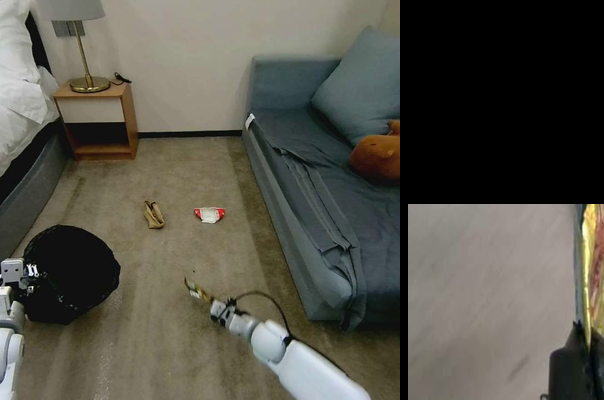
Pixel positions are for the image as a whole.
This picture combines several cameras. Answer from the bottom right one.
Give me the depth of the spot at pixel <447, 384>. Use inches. 10.4 in
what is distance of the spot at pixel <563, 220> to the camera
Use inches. 18.9 in
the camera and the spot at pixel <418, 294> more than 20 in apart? no
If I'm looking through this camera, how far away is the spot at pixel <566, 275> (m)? 0.423 m
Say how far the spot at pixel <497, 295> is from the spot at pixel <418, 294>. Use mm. 87 mm
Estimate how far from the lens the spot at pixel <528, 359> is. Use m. 0.323 m
